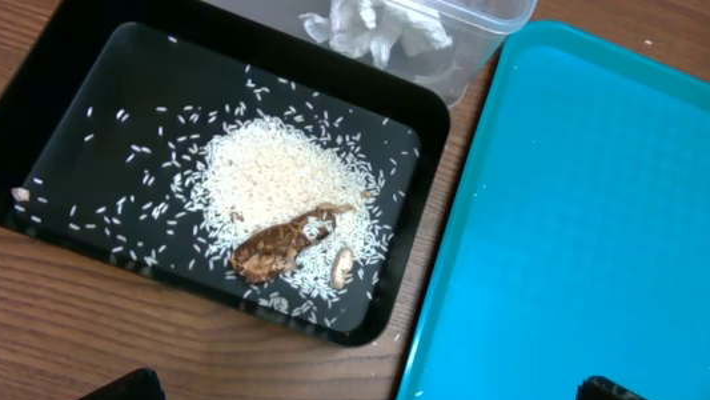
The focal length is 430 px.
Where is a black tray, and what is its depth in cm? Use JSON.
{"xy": [137, 55], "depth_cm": 31.6}
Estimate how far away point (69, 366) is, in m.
0.269
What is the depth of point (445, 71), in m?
0.319
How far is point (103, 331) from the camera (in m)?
0.276
